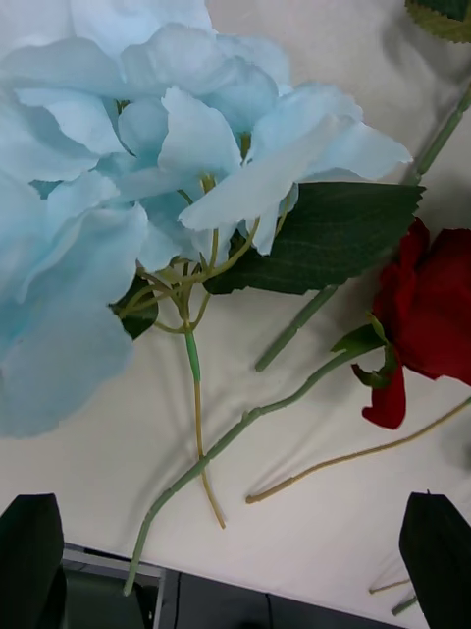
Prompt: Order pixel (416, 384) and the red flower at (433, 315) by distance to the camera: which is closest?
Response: The red flower at (433, 315).

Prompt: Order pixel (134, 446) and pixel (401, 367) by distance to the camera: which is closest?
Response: Pixel (401, 367).

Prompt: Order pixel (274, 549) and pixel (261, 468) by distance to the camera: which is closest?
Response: Pixel (261, 468).

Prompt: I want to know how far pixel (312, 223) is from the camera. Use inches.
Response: 6.3 inches.

